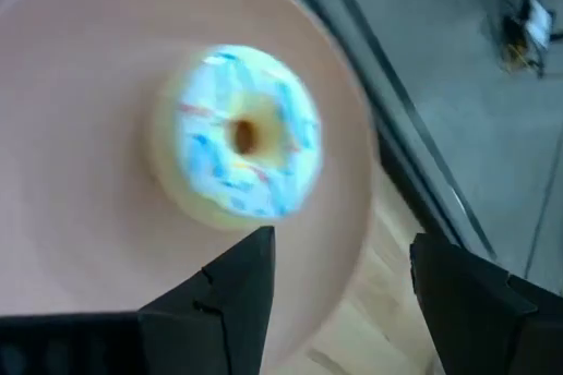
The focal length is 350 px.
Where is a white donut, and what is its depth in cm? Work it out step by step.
Location: (236, 160)
Opposite edges: (151, 136), (320, 136)
Apparent span = 320 - 151 = 169 px
True span ≈ 7.8 cm
Depth = focal length * true span / apparent span = 350 * 7.8 / 169 = 16.2 cm
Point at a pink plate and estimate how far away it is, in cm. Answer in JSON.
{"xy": [83, 244], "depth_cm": 14.3}
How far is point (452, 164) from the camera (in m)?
2.09
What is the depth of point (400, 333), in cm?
29.8
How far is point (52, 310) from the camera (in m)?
0.13
